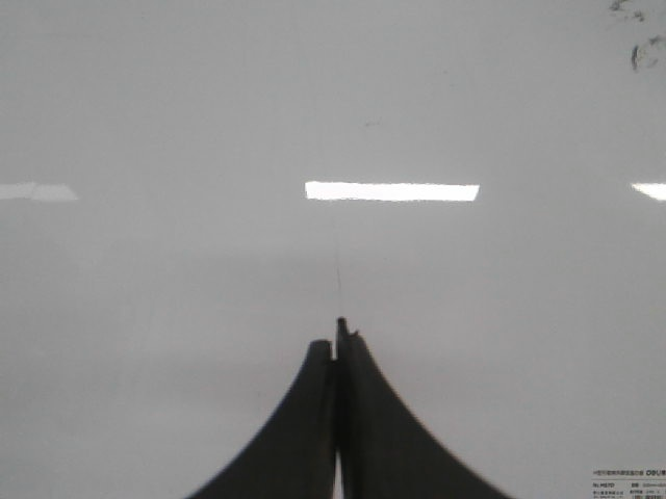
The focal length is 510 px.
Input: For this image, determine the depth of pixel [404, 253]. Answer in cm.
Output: approx. 30.0 centimetres
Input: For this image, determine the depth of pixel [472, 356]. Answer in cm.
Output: approx. 29.0 centimetres
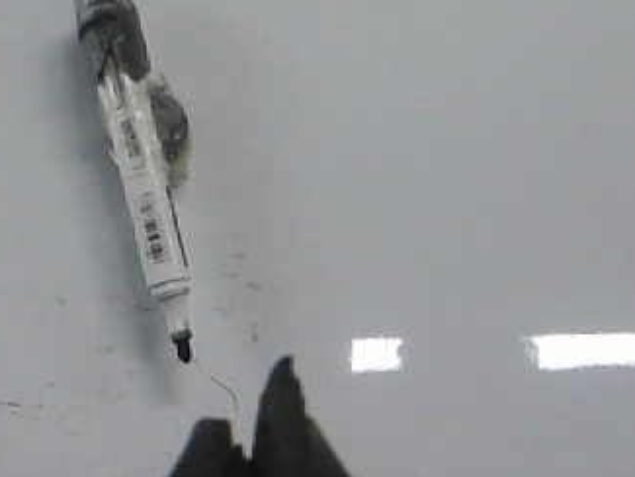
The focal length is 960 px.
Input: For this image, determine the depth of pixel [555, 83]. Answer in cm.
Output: approx. 35.3 centimetres
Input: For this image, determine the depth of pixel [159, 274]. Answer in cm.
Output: approx. 31.2 centimetres
